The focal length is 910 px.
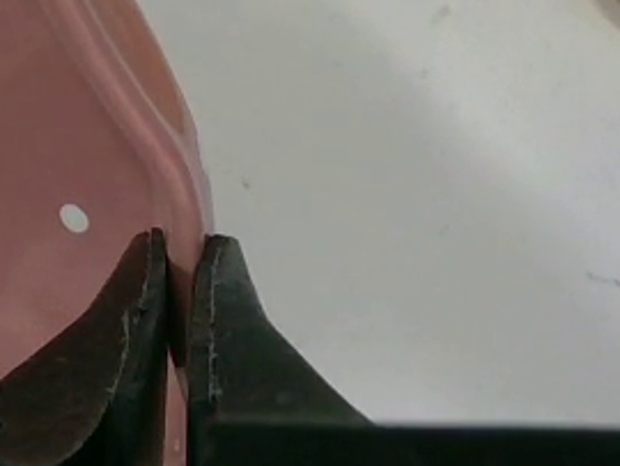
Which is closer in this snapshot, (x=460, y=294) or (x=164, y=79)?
(x=164, y=79)

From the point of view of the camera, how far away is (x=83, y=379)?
86mm

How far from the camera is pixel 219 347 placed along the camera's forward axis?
96 mm

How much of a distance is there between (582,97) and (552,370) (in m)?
0.132

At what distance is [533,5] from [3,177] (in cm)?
33.9

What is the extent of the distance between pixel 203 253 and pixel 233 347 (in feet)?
0.121

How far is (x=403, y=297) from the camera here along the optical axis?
1.431ft

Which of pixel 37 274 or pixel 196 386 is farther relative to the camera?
pixel 37 274

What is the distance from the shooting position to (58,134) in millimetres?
144

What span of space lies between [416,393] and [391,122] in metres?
0.128

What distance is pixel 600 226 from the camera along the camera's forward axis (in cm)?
45.4

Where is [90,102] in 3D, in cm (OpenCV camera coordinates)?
(-3.4, -2.0, 13.7)

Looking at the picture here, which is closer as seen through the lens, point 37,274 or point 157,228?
point 157,228

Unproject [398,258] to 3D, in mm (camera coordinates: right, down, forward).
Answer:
(41, 11, 434)

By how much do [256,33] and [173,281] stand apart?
0.303 meters

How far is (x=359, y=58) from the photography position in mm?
421

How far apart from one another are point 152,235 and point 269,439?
108mm

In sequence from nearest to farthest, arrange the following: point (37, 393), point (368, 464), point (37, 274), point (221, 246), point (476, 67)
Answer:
point (368, 464), point (37, 393), point (221, 246), point (37, 274), point (476, 67)

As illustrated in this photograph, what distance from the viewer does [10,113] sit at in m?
0.147

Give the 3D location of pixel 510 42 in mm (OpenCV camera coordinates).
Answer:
(95, -91, 436)

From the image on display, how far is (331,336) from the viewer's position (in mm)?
431

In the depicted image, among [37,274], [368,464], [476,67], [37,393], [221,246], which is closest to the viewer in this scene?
[368,464]

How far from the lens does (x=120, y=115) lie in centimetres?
12.9
